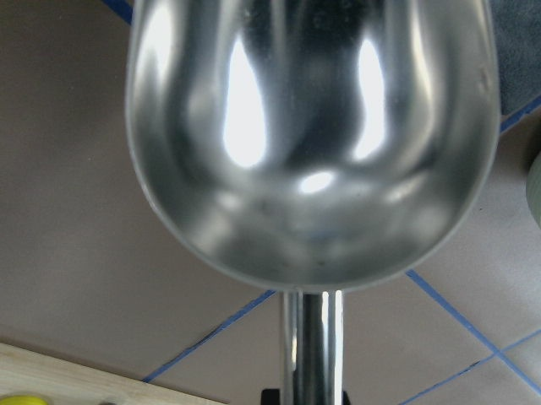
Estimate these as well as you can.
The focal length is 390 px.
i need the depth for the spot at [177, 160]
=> Approximately 4.9 inches.
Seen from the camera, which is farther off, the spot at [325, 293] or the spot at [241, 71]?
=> The spot at [241, 71].
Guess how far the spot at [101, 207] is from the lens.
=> Approximately 12.9 inches.
